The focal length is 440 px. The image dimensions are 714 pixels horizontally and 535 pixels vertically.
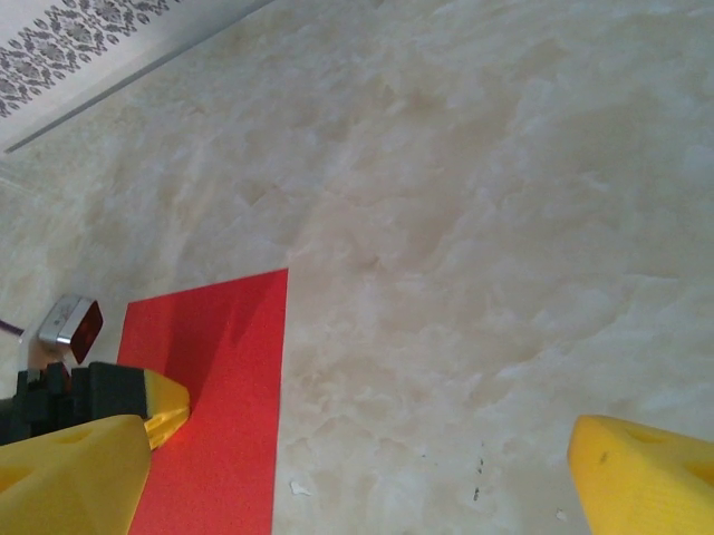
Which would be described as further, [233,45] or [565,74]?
[233,45]

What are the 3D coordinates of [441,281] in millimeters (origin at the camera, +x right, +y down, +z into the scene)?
(53, 6, 277)

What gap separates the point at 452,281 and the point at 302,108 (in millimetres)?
226

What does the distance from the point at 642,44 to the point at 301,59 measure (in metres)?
0.286

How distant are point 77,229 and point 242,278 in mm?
303

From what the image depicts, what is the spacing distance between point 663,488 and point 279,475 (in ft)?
0.855

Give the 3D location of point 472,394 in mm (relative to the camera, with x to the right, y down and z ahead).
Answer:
(64, 68, 245)

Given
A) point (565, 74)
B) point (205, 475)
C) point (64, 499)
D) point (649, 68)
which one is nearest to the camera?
point (64, 499)

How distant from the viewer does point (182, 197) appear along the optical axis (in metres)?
0.444

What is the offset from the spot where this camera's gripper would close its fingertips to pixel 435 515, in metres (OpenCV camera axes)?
(0.041, 0.095, 0.140)

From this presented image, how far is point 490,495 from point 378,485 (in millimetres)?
64

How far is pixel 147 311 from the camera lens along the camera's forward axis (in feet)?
1.346

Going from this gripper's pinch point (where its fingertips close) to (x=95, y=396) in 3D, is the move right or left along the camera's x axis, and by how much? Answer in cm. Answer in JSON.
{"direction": "left", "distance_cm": 17.2}

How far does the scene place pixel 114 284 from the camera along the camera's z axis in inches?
17.78

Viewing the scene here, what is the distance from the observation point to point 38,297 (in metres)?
0.522

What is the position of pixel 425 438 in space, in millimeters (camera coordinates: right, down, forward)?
(39, 95, 249)

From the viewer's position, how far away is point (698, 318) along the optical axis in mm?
206

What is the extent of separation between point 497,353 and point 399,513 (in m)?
0.104

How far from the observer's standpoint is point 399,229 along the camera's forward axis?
0.304 meters

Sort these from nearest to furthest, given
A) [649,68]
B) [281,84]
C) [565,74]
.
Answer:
[649,68]
[565,74]
[281,84]

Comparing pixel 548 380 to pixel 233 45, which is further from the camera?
pixel 233 45

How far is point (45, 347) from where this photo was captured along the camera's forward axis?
312mm

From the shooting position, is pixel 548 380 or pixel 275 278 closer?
pixel 548 380

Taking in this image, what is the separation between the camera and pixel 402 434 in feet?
0.843

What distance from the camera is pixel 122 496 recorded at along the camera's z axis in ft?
0.276

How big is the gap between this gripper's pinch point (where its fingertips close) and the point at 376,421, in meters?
0.183

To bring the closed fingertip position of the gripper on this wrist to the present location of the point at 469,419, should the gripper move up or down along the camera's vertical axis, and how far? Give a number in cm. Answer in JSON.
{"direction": "down", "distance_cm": 4.6}
